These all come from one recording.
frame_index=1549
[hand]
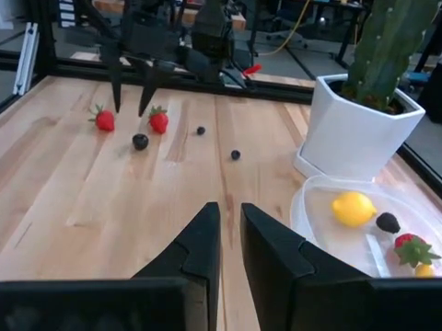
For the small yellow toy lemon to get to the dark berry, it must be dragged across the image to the left.
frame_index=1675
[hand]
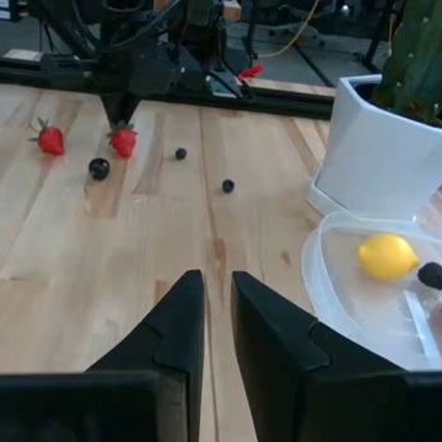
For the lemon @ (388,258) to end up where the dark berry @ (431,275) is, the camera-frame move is 4.5 cm to the right, 1.7 cm down and 0.9 cm forward.
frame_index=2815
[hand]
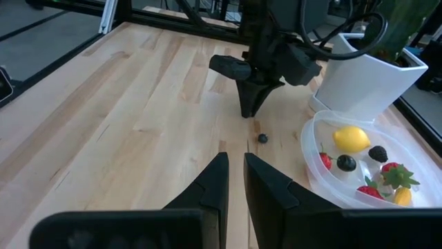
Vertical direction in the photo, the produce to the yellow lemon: down.
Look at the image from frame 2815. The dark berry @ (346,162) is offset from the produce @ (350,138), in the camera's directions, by 2.6 cm to the left, 3.3 cm down and 3.4 cm back.
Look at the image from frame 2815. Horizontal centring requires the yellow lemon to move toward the left.
